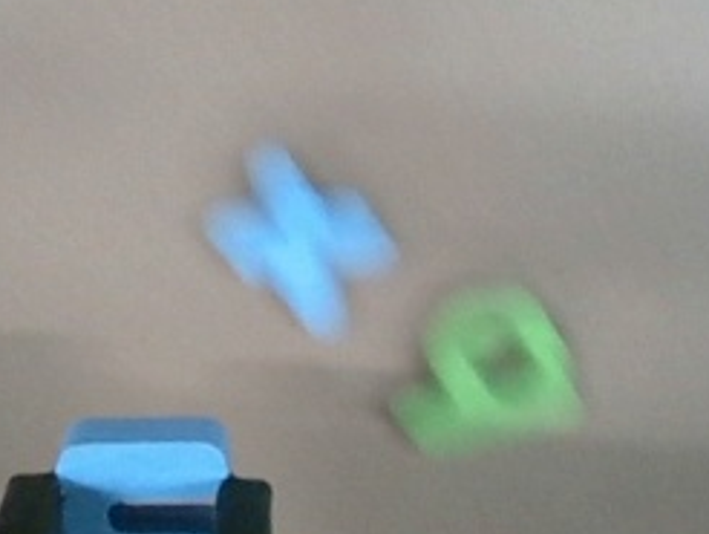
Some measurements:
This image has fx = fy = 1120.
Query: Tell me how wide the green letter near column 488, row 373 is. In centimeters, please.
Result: 3.0 centimeters
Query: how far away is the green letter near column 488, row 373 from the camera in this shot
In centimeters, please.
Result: 20.9 centimeters
